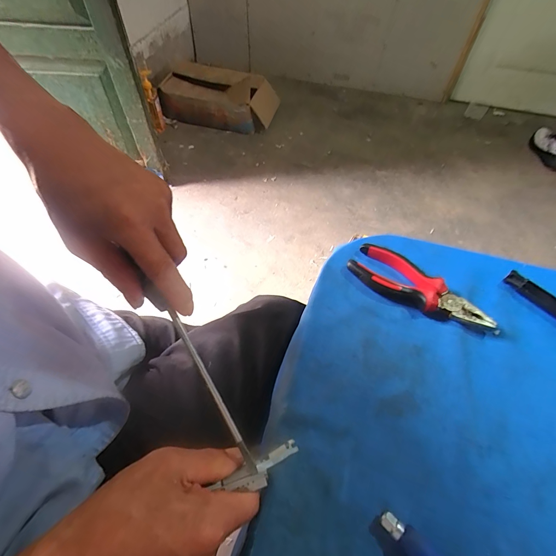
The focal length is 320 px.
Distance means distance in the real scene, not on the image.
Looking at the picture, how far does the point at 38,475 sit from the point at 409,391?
12.76 inches

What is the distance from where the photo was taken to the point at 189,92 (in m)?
1.627

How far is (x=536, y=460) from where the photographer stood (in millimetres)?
271

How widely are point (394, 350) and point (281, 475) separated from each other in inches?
6.27

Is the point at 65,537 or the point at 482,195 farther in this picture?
the point at 482,195

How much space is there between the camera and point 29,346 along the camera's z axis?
0.270 m

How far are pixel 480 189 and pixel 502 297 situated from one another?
1312 mm

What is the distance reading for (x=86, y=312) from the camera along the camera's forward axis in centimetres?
40.3

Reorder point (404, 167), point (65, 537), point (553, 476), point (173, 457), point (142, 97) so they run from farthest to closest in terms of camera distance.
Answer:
point (404, 167), point (142, 97), point (553, 476), point (173, 457), point (65, 537)

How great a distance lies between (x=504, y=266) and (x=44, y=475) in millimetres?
507

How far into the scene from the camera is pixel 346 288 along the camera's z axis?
1.212ft

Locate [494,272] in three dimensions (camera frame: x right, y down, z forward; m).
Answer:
(0.258, -0.007, 0.381)

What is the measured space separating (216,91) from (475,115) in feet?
4.647

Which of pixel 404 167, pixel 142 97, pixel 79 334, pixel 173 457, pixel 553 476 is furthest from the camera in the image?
pixel 404 167

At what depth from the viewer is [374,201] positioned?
4.535ft

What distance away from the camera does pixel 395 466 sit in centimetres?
26.7

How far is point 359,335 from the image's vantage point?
0.333 m

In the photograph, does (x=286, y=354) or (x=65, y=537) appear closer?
(x=65, y=537)

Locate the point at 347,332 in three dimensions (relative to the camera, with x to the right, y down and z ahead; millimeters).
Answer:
(73, 57, 335)

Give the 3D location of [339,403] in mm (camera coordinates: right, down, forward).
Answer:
(56, 115, 293)

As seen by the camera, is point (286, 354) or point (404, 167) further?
point (404, 167)

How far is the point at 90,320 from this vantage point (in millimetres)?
390

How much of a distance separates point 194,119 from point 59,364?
5.327 ft
